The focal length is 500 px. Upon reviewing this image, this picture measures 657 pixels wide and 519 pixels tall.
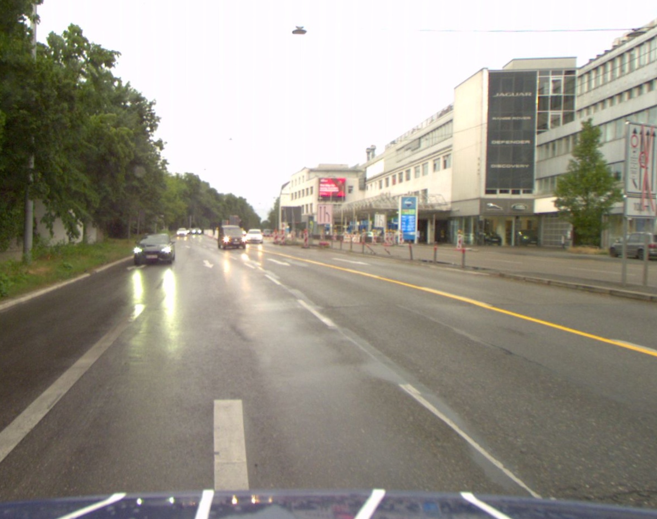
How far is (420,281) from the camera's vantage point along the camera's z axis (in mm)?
15925

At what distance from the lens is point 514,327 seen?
29.7ft

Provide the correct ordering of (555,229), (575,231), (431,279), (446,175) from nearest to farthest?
(431,279) → (575,231) → (555,229) → (446,175)

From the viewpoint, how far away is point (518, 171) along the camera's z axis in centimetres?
5951

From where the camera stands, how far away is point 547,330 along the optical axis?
8890 millimetres

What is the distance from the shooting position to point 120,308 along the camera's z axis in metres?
10.4

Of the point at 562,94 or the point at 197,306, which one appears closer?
the point at 197,306

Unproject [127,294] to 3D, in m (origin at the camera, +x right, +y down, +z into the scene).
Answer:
(-5.36, 0.95, 12.55)

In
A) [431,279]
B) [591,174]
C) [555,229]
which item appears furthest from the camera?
[555,229]

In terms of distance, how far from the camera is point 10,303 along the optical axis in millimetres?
10256

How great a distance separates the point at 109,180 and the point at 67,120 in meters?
18.6

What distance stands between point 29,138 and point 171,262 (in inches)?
365

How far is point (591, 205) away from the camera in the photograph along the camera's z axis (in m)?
43.7

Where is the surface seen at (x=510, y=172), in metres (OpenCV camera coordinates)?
(18.12, -9.36, 59.35)

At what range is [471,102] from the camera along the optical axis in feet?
203

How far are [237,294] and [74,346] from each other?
5782mm

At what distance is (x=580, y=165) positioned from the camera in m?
44.1

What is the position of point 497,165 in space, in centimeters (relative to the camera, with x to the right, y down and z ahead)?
(1688, -1006, 5919)

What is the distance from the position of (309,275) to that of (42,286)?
27.9ft

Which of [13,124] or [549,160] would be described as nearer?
[13,124]

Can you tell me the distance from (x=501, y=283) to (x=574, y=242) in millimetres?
42088

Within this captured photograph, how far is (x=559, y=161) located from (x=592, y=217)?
46.0ft

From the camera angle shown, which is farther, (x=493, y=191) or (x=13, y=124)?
(x=493, y=191)
